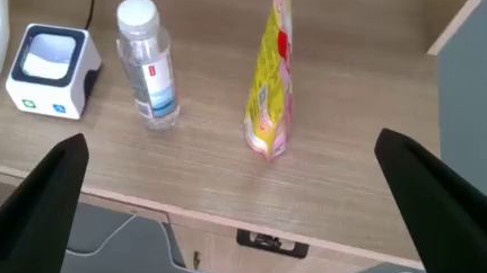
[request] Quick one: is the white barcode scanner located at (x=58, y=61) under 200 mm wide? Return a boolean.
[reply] true
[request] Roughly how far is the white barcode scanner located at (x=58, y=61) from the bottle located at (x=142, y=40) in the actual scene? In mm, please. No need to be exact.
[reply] The distance from the white barcode scanner located at (x=58, y=61) to the bottle located at (x=142, y=40) is 192 mm.
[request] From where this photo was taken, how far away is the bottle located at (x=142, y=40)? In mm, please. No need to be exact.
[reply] From the viewpoint of this photo, the bottle located at (x=142, y=40) is 362 mm away.
